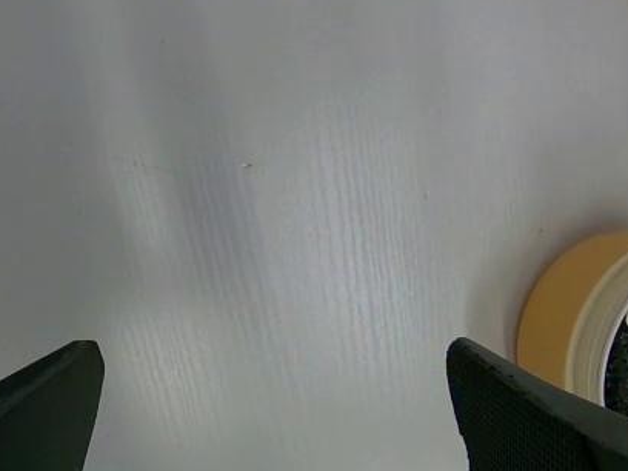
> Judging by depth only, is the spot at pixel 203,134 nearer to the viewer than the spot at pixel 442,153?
yes
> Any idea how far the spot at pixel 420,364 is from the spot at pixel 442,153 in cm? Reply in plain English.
Around 10.2 centimetres.
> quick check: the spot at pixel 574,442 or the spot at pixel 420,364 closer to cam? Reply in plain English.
Looks like the spot at pixel 574,442.
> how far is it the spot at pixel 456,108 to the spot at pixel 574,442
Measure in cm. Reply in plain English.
22.1 centimetres or so.
